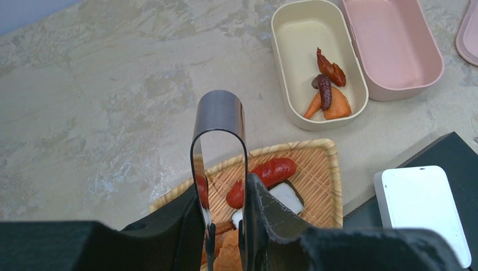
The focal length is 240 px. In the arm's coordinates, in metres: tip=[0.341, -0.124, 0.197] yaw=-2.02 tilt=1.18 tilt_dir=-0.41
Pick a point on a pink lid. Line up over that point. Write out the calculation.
Pink lid: pixel (467, 38)
Where the gripper would land: (229, 177)
Offset right in the picture ≈ 0.326 m
Offset up in the picture ≈ 0.229 m
Picture right, in the arm's axes = (cos(yaw), sin(yaw)) = (cos(-2.02), sin(-2.02)) = (-0.434, -0.901)
Picture up, in the arm's axes = (-sin(yaw), cos(yaw)) = (0.901, -0.434)
Move = offset right * picture right + offset up * picture up = 0.326 * (-0.434, -0.901) + 0.229 * (0.901, -0.434) = (0.065, -0.393) m
Target = tip + move = (0.341, -0.124) + (0.065, -0.393) = (0.406, -0.517) m
Length of the move = sqrt(0.065^2 + (-0.393)^2) = 0.398 m
Already lined up (within 0.02 m)? 0.398 >= 0.02, so no
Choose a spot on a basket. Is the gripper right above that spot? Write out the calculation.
Basket: pixel (314, 180)
Where the gripper would land: (229, 177)
Offset right in the picture ≈ 0.078 m
Offset up in the picture ≈ 0.020 m
Picture right, in the arm's axes = (cos(yaw), sin(yaw)) = (cos(-2.02), sin(-2.02)) = (-0.434, -0.901)
Picture up, in the arm's axes = (-sin(yaw), cos(yaw)) = (0.901, -0.434)
Move = offset right * picture right + offset up * picture up = 0.078 * (-0.434, -0.901) + 0.020 * (0.901, -0.434) = (-0.016, -0.079) m
Target = tip + move = (0.341, -0.124) + (-0.016, -0.079) = (0.325, -0.203) m
Length of the move = sqrt((-0.016)^2 + (-0.079)^2) = 0.081 m
Lined up (within 0.02 m)? 0.081 >= 0.02, so no
